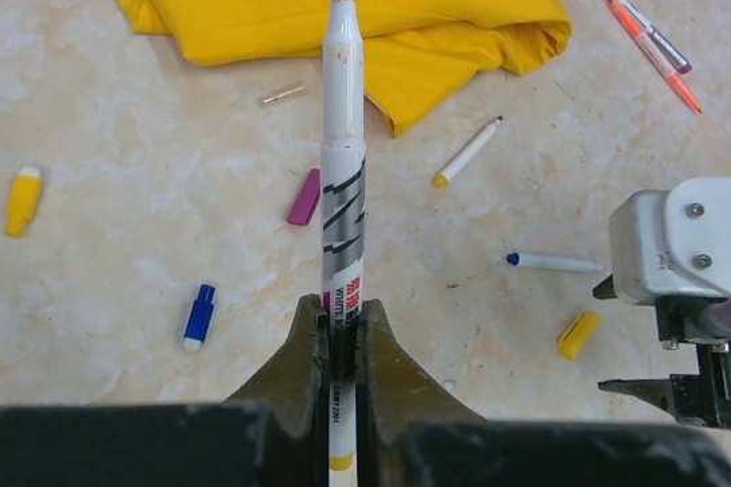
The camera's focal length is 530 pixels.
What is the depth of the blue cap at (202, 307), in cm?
30.7
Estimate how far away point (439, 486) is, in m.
0.032
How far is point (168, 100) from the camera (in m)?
0.346
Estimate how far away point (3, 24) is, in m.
0.328
